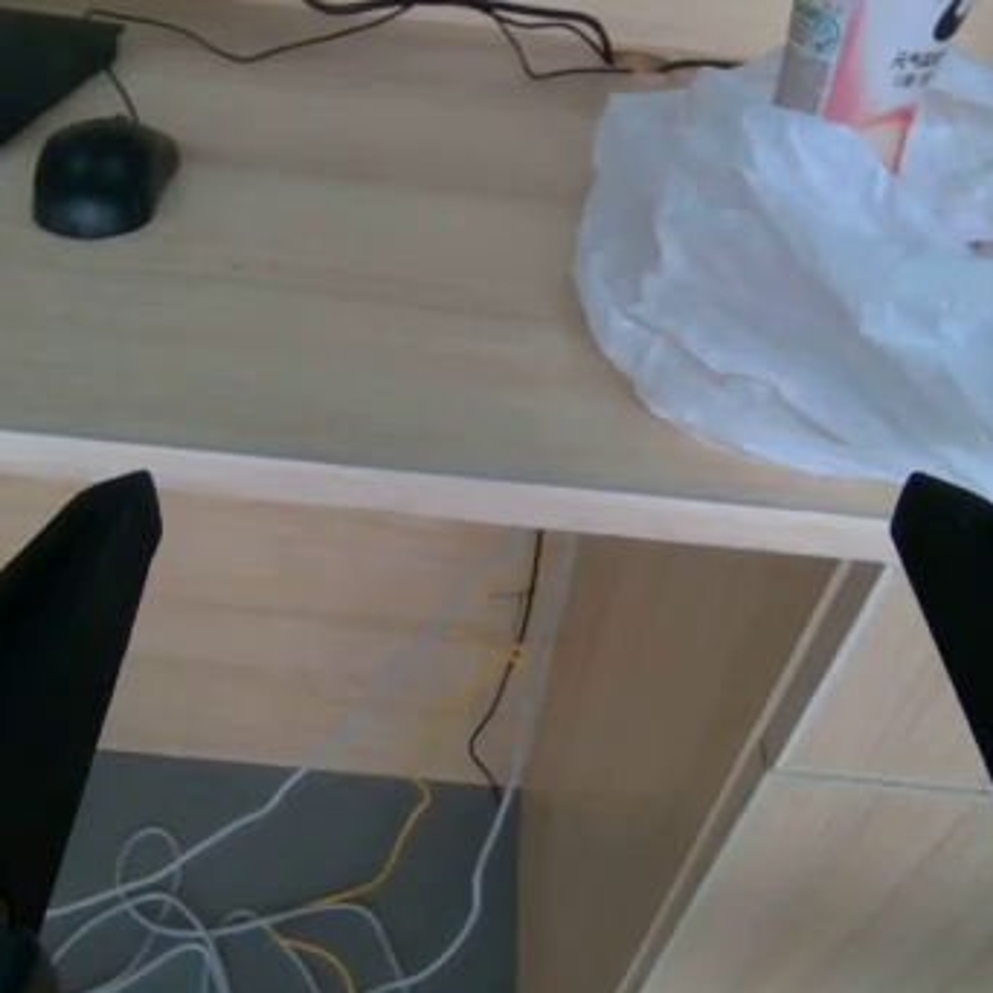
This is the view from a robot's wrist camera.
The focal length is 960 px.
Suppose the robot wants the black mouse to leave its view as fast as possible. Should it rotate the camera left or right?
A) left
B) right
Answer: B)
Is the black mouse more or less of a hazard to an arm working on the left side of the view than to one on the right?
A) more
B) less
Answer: A)
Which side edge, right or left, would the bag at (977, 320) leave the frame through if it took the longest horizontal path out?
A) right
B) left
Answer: B)
